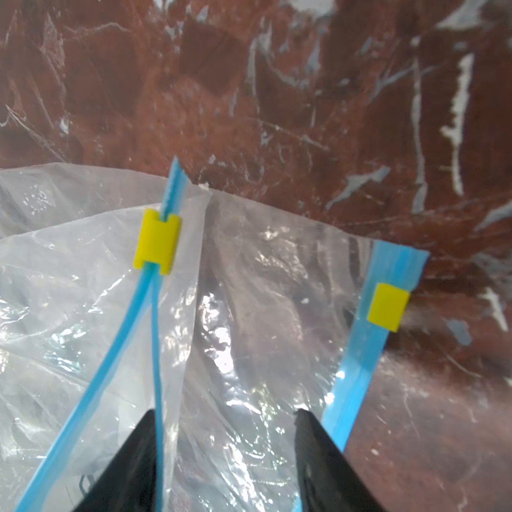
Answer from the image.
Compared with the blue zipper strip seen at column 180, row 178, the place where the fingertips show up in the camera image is lower.
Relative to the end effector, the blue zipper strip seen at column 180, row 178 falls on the left.
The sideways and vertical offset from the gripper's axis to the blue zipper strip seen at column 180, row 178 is 0.9 inches left and 2.3 inches up.
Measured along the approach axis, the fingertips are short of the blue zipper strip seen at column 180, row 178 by 3.1 inches.
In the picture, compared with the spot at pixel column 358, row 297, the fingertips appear lower.
